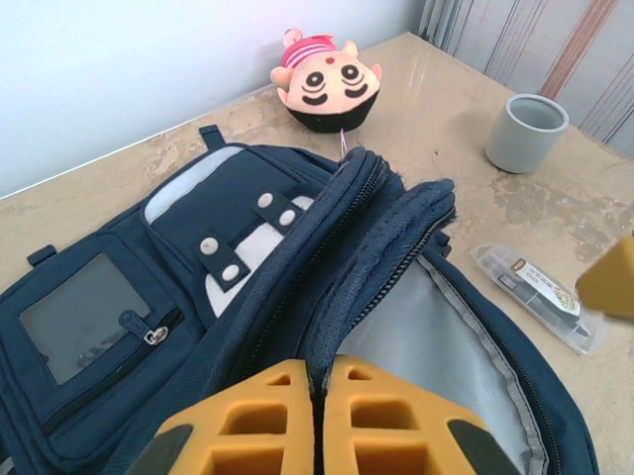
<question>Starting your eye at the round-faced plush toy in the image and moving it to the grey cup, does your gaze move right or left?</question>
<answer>right</answer>
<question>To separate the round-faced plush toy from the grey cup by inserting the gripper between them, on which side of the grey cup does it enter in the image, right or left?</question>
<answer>left</answer>
